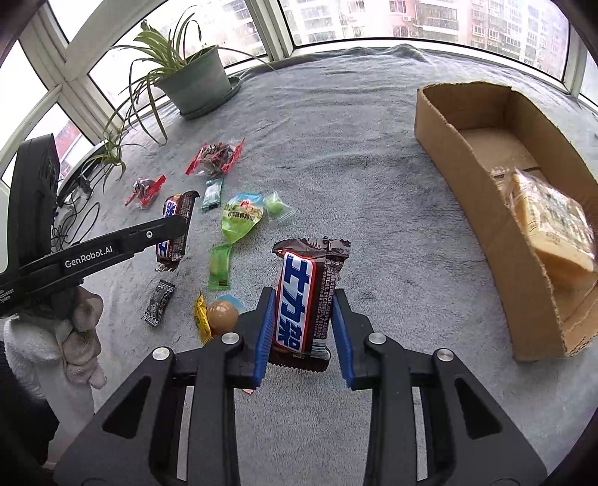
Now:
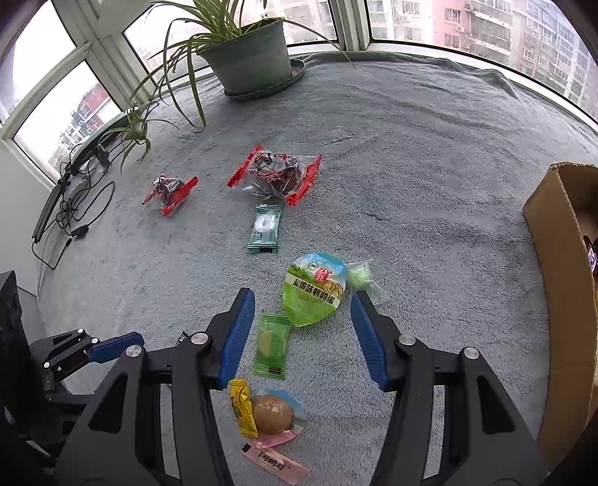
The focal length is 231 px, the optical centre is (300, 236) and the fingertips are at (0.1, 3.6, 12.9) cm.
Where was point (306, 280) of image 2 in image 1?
[235, 210]
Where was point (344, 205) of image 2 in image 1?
[264, 166]
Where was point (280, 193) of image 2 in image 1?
[219, 168]
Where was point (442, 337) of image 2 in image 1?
[346, 232]
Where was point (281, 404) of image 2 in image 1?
[228, 305]
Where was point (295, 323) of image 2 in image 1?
[231, 242]
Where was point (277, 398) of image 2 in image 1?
[224, 301]
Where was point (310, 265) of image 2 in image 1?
[237, 201]
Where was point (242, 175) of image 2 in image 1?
[194, 165]
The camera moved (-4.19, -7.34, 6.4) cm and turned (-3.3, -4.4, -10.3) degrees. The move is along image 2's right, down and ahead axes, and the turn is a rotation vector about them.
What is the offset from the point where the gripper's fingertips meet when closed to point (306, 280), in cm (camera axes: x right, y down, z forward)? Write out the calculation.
Same point in image 1: (235, 210)
Lens distortion: small
With the camera's turn undone = (235, 210) rotated by (3.3, 4.4, 10.3) degrees = (260, 187)
Disparity in y = 187 − 280 = -93 px
Pixels from centre = 187 − 236 = -49 px
Depth = (focal length × move down − pixels from centre × move ahead) / disparity = (231 × (-7.34) − (-49) × 6.4) / (-93) = (-1695.54 − (-313.6)) / (-93) = -1381.94 / (-93) = 14.9 cm
Right of the camera = (x − centre x) × depth / focal length = (306 − 300) × 14.9 / 231 = 0.4 cm
Down from the camera = (y − centre y) × depth / focal length = (280 − 236) × 14.9 / 231 = 2.8 cm
From the fingertips = (right, down, depth) − fingertips = (0.4, 2.8, 14.9) − (0.1, 3.6, 12.9) = (0.3, -0.8, 2.0) cm
Would closing now pinch that exact spot? no
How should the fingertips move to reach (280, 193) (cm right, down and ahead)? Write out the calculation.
Same point in image 1: (219, 168)
Lens distortion: too large to triangulate
Depth ≈ 19.1 cm
Right of the camera = (x − centre x) × depth / focal length = (280 − 300) × 19.1 / 231 = -1.7 cm
Down from the camera = (y − centre y) × depth / focal length = (193 − 236) × 19.1 / 231 = -3.6 cm
From the fingertips = (right, down, depth) − fingertips = (-1.7, -3.6, 19.1) − (0.1, 3.6, 12.9) = (-1.8, -7.2, 6.2) cm
Would closing now pinch that exact spot? no
